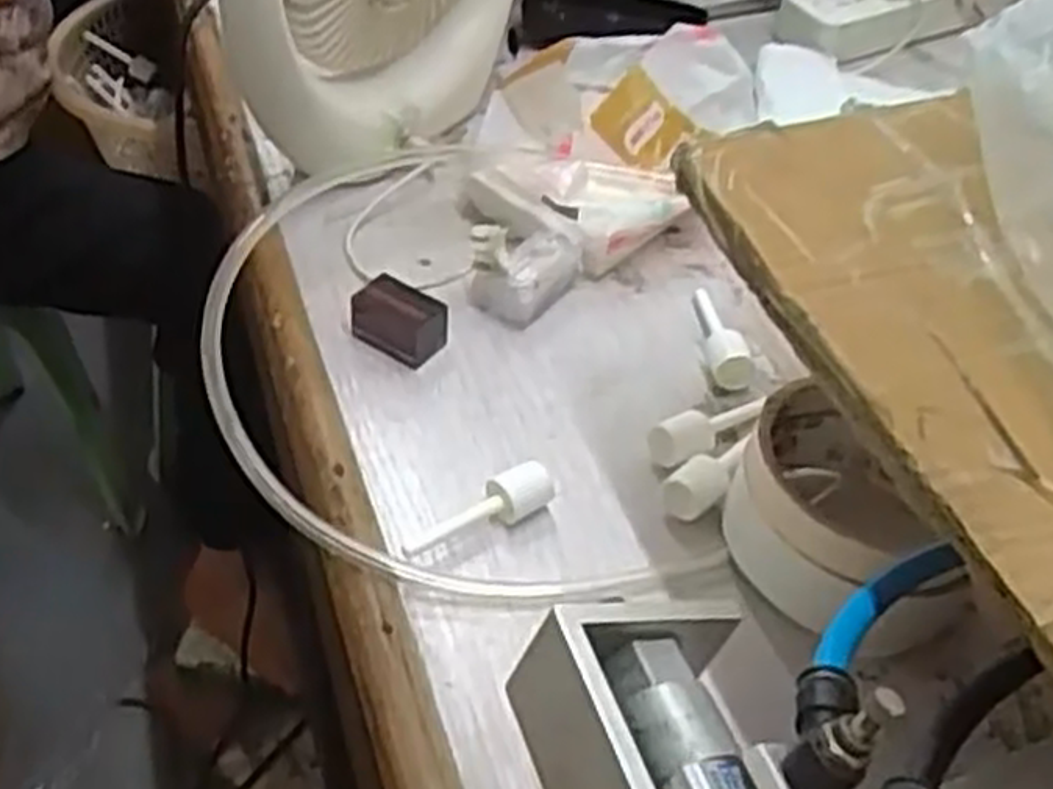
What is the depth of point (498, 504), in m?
0.433
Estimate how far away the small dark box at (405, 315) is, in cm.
52.4
